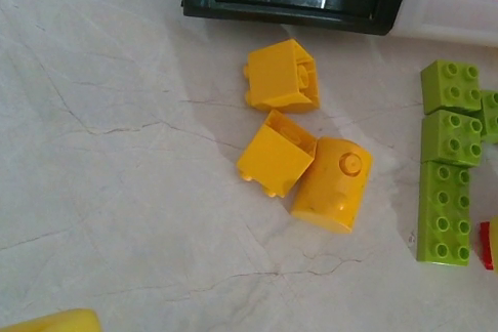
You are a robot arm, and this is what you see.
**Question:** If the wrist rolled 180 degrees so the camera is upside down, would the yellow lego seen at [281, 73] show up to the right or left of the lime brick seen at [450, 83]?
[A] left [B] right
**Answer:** [B]

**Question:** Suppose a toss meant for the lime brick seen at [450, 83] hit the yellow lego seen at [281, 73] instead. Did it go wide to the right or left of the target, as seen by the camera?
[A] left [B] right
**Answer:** [A]

